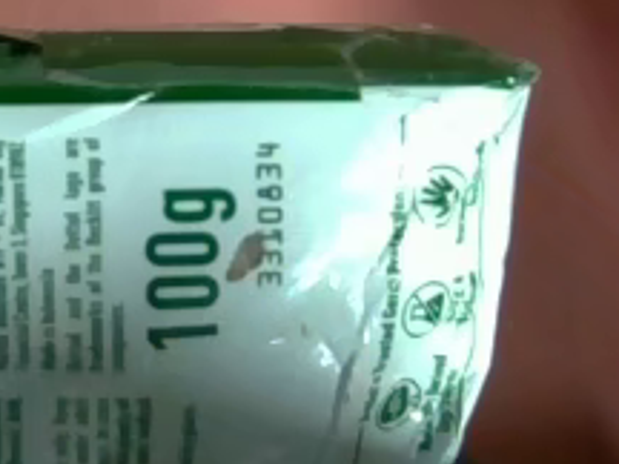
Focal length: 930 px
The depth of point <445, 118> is 67 mm.
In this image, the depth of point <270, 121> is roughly 63 mm.
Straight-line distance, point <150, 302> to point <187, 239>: 5 mm.
